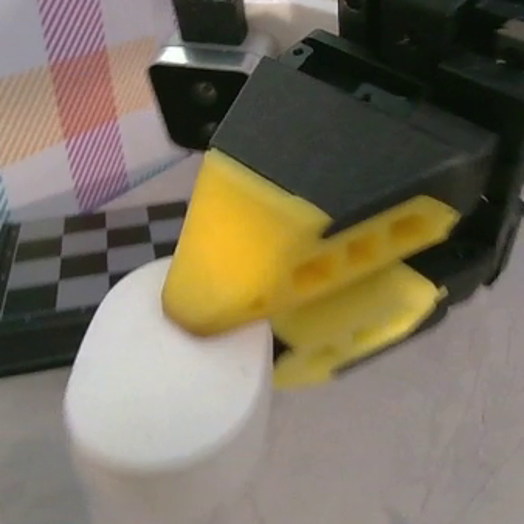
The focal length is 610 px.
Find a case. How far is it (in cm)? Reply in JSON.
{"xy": [171, 397], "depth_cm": 11.7}
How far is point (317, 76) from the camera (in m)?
0.166
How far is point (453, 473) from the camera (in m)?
0.361
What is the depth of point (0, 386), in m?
0.443
